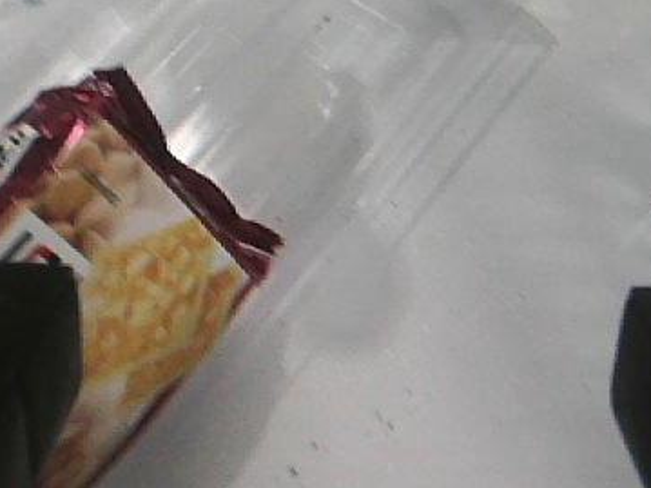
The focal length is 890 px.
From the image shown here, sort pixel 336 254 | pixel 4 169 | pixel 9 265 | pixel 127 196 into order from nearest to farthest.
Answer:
pixel 9 265 → pixel 4 169 → pixel 127 196 → pixel 336 254

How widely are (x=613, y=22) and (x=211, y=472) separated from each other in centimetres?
26.4

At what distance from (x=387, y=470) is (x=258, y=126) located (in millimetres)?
161

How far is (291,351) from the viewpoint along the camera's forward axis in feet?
1.223

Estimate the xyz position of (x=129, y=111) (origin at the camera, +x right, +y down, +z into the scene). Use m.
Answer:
(-0.063, -0.043, 0.286)

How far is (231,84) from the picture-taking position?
0.420 meters

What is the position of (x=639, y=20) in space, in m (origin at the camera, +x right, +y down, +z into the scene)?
(0.146, -0.103, 0.402)

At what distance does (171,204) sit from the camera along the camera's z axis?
1.020 ft

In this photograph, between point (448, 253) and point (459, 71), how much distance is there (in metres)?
0.089

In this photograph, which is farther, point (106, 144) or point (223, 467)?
point (223, 467)

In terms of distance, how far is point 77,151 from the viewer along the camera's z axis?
0.903ft

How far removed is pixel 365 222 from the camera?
0.388 meters

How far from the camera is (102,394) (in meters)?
0.325

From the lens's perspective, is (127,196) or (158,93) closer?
(127,196)

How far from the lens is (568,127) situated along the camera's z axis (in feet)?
1.276

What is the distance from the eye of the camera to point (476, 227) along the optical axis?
14.95 inches

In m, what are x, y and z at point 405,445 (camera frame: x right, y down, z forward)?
(0.031, 0.076, 0.354)

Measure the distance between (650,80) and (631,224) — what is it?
70 millimetres

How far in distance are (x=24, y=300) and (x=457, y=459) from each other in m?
0.273

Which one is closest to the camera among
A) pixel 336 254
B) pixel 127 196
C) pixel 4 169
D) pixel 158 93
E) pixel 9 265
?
pixel 9 265

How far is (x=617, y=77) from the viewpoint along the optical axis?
15.50 inches

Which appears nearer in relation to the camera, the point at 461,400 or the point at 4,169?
the point at 4,169

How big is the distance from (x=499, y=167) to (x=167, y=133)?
154mm
